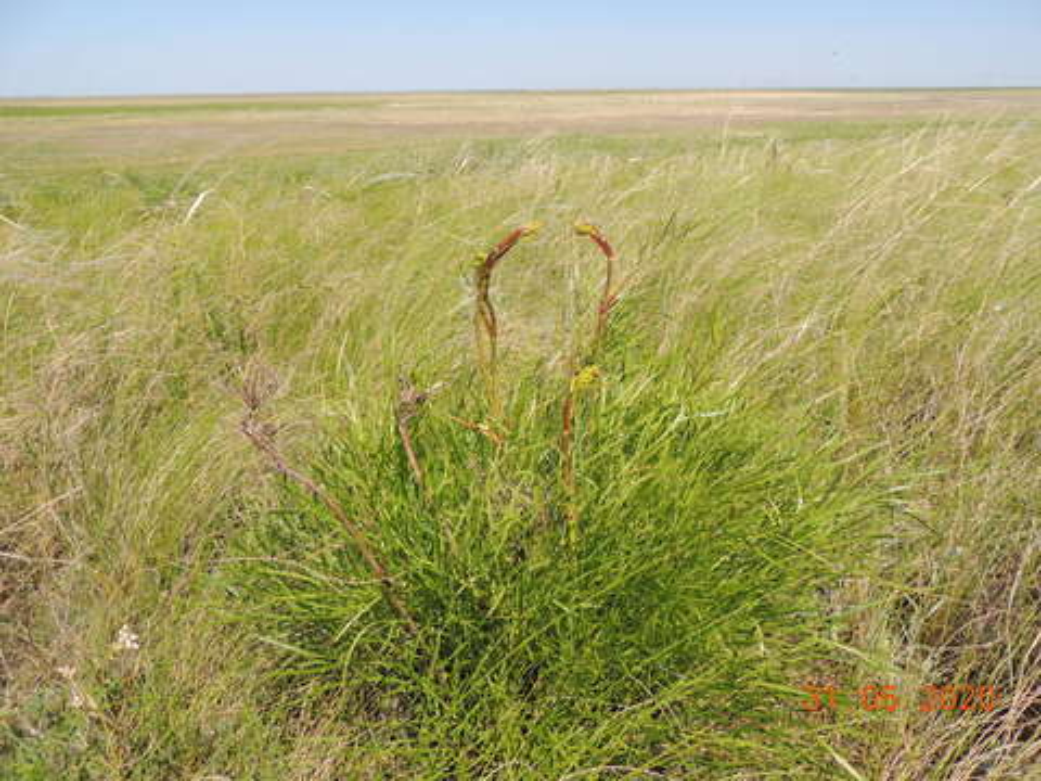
**Depth reading at the withered plant stalk @ (584, 374)?
(a) 9.3 feet
(b) 4.4 feet**
b

